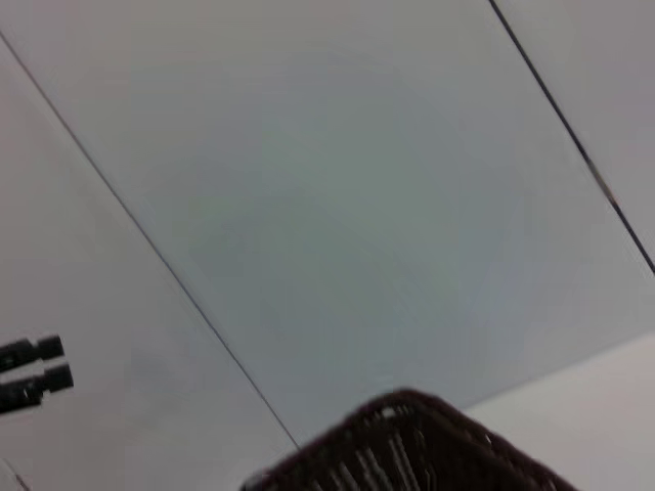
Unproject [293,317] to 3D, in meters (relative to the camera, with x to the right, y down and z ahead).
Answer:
(-0.041, 0.071, 0.618)

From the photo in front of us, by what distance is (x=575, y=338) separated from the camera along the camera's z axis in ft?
1.750

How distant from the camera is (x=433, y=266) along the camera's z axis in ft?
1.825

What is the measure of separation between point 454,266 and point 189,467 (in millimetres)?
394

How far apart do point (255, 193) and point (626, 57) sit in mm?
332

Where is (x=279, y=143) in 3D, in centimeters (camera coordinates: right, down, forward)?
(-5.0, -9.5, 56.8)

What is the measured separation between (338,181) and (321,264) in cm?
8.3

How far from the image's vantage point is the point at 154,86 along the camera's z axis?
0.589 metres

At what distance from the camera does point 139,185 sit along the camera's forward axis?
0.627m

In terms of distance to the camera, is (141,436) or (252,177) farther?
(141,436)

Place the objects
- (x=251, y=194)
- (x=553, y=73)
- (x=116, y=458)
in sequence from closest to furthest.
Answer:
1. (x=553, y=73)
2. (x=251, y=194)
3. (x=116, y=458)

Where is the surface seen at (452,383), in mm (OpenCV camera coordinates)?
(111, 128, 584)

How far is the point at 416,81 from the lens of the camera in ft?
1.696

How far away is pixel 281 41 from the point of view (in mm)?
540

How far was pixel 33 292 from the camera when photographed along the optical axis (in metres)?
0.694

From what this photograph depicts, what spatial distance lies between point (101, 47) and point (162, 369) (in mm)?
338

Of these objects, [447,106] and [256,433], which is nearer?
[447,106]

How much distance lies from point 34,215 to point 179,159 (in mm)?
188

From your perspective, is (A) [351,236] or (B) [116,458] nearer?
(A) [351,236]

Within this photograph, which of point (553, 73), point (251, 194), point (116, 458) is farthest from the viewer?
point (116, 458)

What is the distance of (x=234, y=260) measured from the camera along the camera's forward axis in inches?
24.42

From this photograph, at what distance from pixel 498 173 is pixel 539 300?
0.115m

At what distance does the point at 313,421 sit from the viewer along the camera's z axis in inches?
25.47
